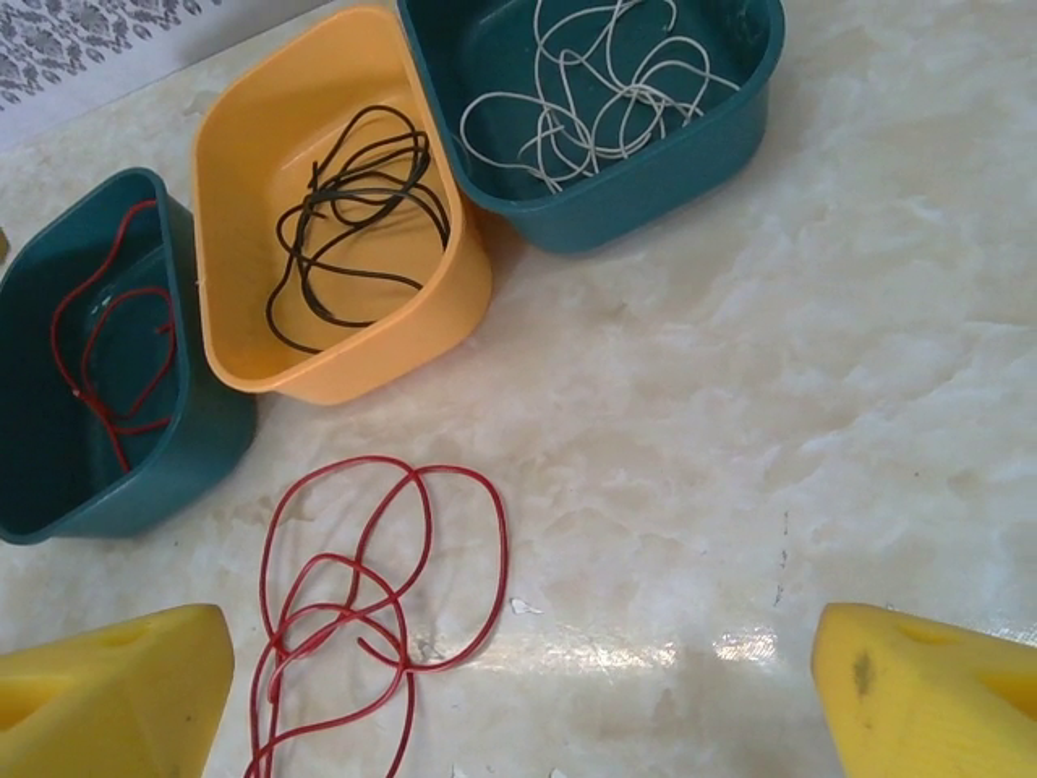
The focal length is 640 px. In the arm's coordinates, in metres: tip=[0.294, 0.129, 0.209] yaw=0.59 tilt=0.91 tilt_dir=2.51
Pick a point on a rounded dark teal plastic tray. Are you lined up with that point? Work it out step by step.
Rounded dark teal plastic tray: at (62, 478)
Where the gripper would land if lowered vertically: (715, 648)
Error right in the image ≈ -0.390 m
Error up in the image ≈ 0.104 m
Image right, in the arm's axes = (cos(yaw), sin(yaw)) = (cos(0.59), sin(0.59)) = (0.831, 0.556)
Image up, in the arm's axes = (-sin(yaw), cos(yaw)) = (-0.556, 0.831)
Move = error right · image right + error up · image up = -0.390 · (0.831, 0.556) + 0.104 · (-0.556, 0.831) = (-0.382, -0.130) m
Target = tip + move = (0.294, 0.129) + (-0.382, -0.130) = (-0.088, -0.001) m
Length of the move = √((-0.382)² + (-0.130)²) = 0.404 m
Lined up (within 0.02 m)? 0.404 ≥ 0.02, so no
